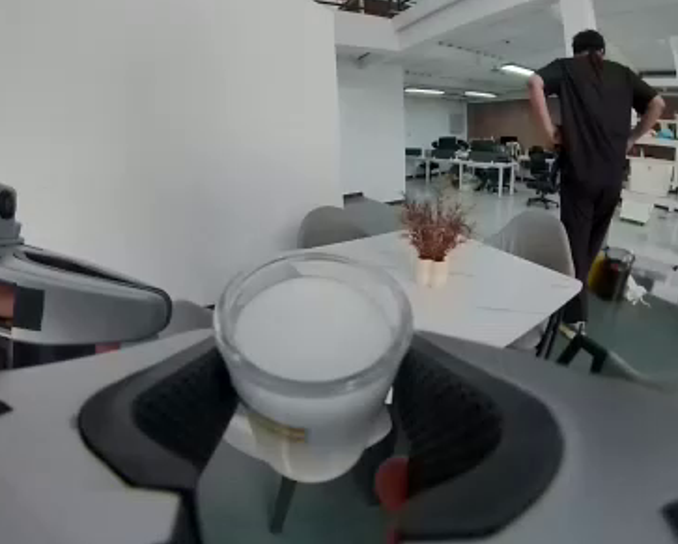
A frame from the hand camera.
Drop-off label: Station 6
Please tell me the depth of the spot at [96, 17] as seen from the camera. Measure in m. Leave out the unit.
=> 0.74
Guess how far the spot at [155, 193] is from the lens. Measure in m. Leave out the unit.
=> 1.32
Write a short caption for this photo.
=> Robot gripper holding a cup in an office
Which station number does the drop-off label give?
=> The label gives station 6.
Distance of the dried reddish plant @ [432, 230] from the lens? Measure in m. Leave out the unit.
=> 0.70
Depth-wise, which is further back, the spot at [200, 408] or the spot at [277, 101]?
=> spot at [277, 101]
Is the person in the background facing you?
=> No, facing away.
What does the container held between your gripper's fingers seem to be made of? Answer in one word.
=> Glass
